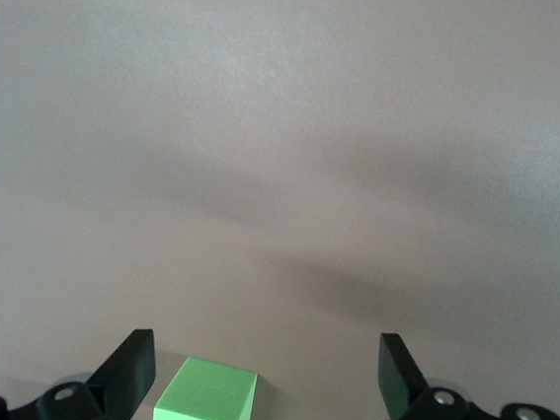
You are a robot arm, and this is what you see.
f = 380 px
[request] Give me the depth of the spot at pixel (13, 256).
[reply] approx. 33.1 cm
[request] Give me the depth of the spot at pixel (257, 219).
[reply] approx. 28.3 cm
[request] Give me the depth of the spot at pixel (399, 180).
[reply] approx. 25.8 cm
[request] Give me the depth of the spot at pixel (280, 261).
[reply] approx. 28.8 cm
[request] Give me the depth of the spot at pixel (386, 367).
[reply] approx. 13.8 cm
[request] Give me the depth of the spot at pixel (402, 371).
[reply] approx. 12.0 cm
